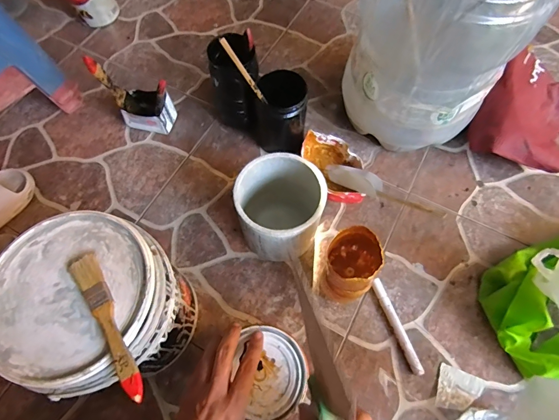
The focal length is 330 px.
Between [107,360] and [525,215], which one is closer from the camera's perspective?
[107,360]

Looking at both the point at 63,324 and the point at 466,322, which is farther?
the point at 466,322

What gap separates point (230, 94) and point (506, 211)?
0.54m

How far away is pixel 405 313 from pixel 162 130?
21.58 inches

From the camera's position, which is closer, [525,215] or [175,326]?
[175,326]

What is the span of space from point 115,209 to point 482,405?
65.5cm

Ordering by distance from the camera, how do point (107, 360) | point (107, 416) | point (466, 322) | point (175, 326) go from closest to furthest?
point (107, 360), point (175, 326), point (107, 416), point (466, 322)

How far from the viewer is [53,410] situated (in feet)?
1.53

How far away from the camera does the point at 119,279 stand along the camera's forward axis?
0.35 meters

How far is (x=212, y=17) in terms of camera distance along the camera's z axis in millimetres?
830

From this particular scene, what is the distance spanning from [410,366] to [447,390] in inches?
2.39

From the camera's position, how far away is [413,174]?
0.63 meters

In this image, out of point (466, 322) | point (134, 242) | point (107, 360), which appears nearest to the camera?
point (107, 360)

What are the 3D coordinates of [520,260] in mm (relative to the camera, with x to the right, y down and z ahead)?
(373, 78, 523)

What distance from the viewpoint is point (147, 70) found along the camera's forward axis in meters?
0.76

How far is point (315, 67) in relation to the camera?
0.75m

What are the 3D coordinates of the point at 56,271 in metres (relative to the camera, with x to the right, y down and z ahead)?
(-0.243, 0.066, 0.359)

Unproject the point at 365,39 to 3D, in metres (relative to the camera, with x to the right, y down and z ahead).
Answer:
(0.127, -0.254, 0.500)

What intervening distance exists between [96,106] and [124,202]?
0.837 ft

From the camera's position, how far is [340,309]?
0.52 metres

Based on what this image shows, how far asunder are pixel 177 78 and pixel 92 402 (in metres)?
0.63

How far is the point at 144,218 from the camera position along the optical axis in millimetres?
594

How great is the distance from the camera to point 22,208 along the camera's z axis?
23.38 inches
